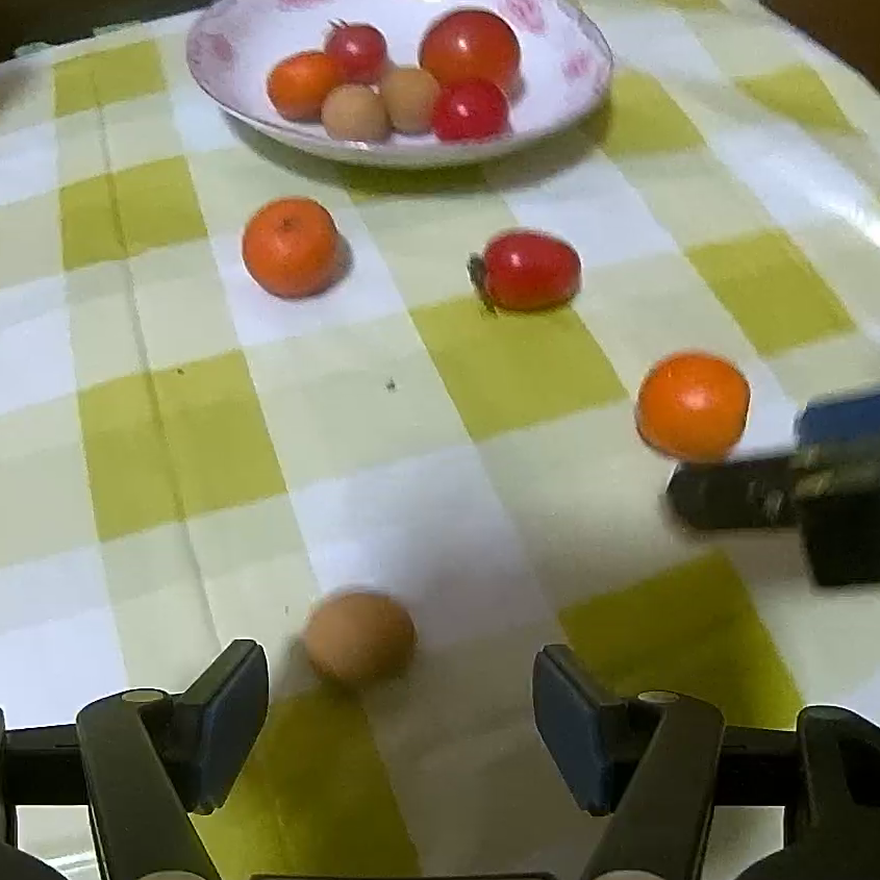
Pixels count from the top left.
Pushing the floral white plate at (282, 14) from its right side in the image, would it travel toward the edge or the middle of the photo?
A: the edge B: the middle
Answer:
A
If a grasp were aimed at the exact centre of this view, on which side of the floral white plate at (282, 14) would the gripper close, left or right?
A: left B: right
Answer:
B
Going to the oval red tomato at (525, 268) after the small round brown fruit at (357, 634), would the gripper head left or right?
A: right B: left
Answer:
A
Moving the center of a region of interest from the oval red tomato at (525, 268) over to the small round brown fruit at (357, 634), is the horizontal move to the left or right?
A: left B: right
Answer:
A
